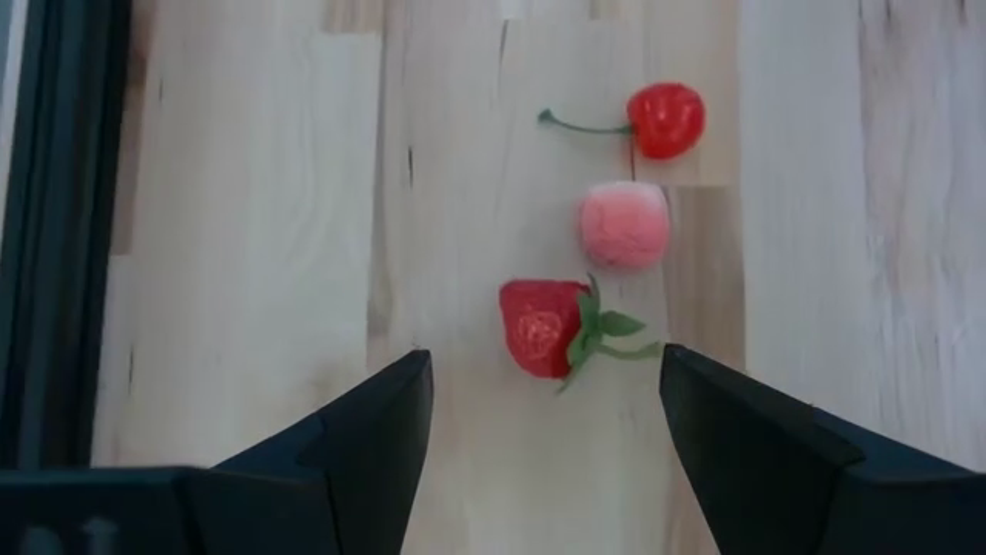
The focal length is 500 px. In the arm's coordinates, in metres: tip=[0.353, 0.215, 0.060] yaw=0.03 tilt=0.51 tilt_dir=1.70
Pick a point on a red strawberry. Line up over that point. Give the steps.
Red strawberry: at (543, 327)
Spot straight below the gripper: (539, 368)
Error right in the picture ≈ 0.001 m
Error up in the picture ≈ 0.011 m
Picture right, in the arm's axes = (cos(yaw), sin(yaw)) = (cos(0.03), sin(0.03)) = (1.000, 0.030)
Picture up, in the arm's axes = (-sin(yaw), cos(yaw)) = (-0.030, 1.000)
Move = error right * picture right + error up * picture up = 0.001 * (1.000, 0.030) + 0.011 * (-0.030, 1.000) = (0.001, 0.011) m
Target = tip + move = (0.353, 0.215) + (0.001, 0.011) = (0.354, 0.226) m
Distance to move = sqrt(0.001^2 + 0.011^2) = 0.011 m
Lined up before moving (within 0.02 m)? 0.011 < 0.02, so yes
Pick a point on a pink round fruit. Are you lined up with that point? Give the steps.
Pink round fruit: at (624, 225)
Spot straight below the gripper: (539, 368)
Error right in the picture ≈ 0.026 m
Error up in the picture ≈ 0.043 m
Picture right, in the arm's axes = (cos(yaw), sin(yaw)) = (cos(0.03), sin(0.03)) = (1.000, 0.030)
Picture up, in the arm's axes = (-sin(yaw), cos(yaw)) = (-0.030, 1.000)
Move = error right * picture right + error up * picture up = 0.026 * (1.000, 0.030) + 0.043 * (-0.030, 1.000) = (0.025, 0.044) m
Target = tip + move = (0.353, 0.215) + (0.025, 0.044) = (0.378, 0.259) m
Distance to move = sqrt(0.025^2 + 0.044^2) = 0.051 m
Lined up (within 0.02 m)? 0.051 >= 0.02, so no
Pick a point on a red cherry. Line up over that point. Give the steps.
Red cherry: at (666, 121)
Spot straight below the gripper: (539, 368)
Error right in the picture ≈ 0.042 m
Error up in the picture ≈ 0.079 m
Picture right, in the arm's axes = (cos(yaw), sin(yaw)) = (cos(0.03), sin(0.03)) = (1.000, 0.030)
Picture up, in the arm's axes = (-sin(yaw), cos(yaw)) = (-0.030, 1.000)
Move = error right * picture right + error up * picture up = 0.042 * (1.000, 0.030) + 0.079 * (-0.030, 1.000) = (0.040, 0.080) m
Target = tip + move = (0.353, 0.215) + (0.040, 0.080) = (0.393, 0.295) m
Distance to move = sqrt(0.040^2 + 0.080^2) = 0.089 m
Lined up before moving (within 0.02 m)? 0.089 >= 0.02, so no
